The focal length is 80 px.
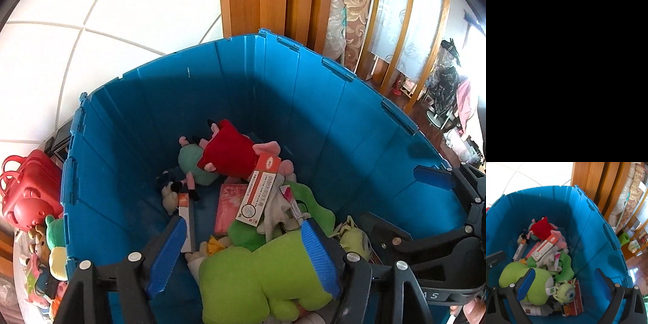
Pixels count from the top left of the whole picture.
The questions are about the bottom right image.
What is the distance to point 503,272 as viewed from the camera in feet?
0.604

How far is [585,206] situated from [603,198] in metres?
0.526

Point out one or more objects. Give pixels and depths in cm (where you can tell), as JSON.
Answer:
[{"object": "white bottle", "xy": [531, 311]}, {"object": "deep blue plastic bin", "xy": [591, 236], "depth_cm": 20.4}, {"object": "bright green plush", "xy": [539, 284], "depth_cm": 18.0}, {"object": "one-eyed green monster toy", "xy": [567, 291], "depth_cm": 19.2}, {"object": "orange-and-white box", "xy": [545, 248], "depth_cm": 31.6}]

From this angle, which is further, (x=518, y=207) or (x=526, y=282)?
(x=518, y=207)

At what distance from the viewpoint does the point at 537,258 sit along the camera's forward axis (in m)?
0.305

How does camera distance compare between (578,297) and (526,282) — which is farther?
(578,297)

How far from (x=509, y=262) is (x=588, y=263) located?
36.5 centimetres

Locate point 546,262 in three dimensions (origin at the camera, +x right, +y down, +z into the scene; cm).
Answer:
(-8.7, 7.9, 30.5)

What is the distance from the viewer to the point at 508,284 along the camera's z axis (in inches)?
6.57

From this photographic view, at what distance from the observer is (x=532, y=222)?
0.447m

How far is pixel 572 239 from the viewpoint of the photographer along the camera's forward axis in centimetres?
36.2

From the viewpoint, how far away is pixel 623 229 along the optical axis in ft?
3.157

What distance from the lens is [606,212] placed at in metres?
0.715

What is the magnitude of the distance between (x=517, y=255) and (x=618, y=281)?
1.416 ft

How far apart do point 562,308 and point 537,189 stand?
53.1 cm

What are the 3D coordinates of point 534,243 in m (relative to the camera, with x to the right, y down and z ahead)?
(-0.194, 0.001, 0.430)

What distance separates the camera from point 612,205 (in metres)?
0.635

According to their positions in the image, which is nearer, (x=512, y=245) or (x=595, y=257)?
(x=595, y=257)
